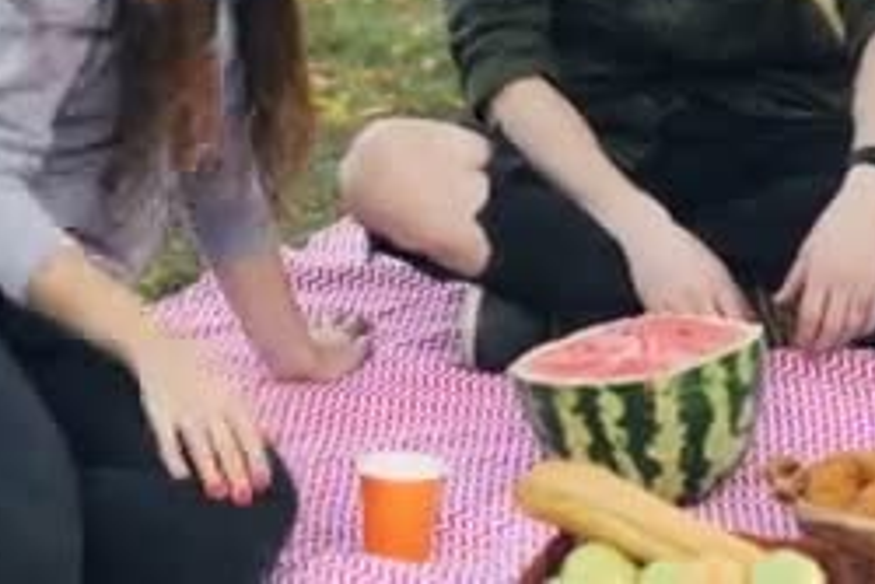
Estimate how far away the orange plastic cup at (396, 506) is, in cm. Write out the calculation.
Edges: (401, 450), (401, 562)
Actual size ≈ 14.6 cm
Apparent size = 562 - 450 = 112 px
Focal length ≈ 3260 px
Depth = focal length * actual size / apparent size = 3260 * 14.6 / 112 = 425.0 cm
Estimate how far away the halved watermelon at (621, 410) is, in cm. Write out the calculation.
Edges: (507, 371), (766, 371)
Actual size ≈ 34.4 cm
Apparent size = 766 - 507 = 259 px
Depth = focal length * actual size / apparent size = 3260 * 34.4 / 259 = 433.0 cm
